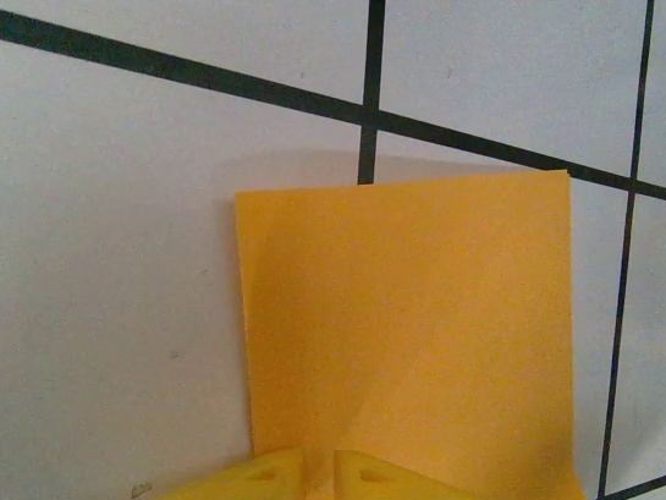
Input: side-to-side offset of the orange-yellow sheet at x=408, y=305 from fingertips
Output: Right 0.8 inches.
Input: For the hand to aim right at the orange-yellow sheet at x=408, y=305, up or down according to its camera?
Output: Up.
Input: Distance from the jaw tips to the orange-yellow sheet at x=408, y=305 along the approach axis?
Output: ~0.9 inches.
